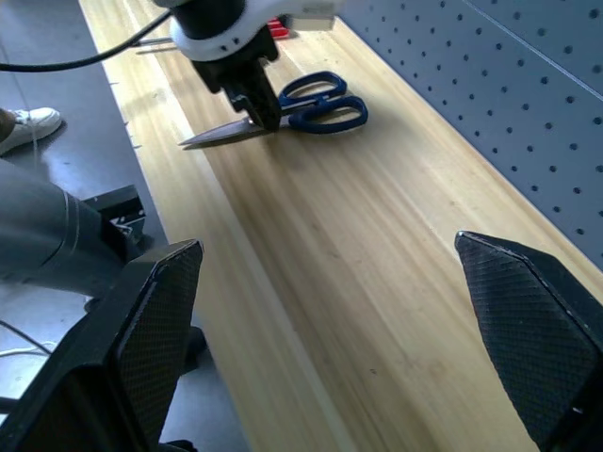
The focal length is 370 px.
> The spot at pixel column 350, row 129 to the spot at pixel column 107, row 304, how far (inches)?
12.4 in
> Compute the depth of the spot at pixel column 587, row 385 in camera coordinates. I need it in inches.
2.4 in
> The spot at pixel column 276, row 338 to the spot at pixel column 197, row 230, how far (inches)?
4.1 in
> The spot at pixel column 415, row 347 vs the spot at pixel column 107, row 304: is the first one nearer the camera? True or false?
false
